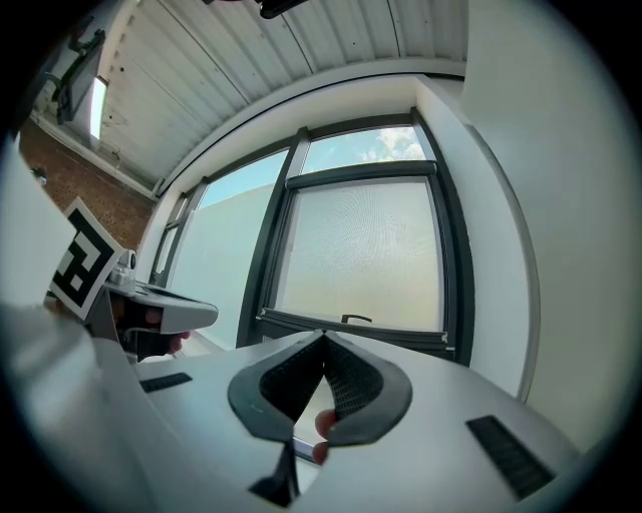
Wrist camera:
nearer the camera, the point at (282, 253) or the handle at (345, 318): the handle at (345, 318)
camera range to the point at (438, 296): 51.2 centimetres
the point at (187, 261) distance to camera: 126.7 centimetres
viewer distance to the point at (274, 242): 77.7 centimetres
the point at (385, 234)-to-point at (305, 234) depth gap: 14.9 centimetres
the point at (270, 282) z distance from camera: 73.3 centimetres
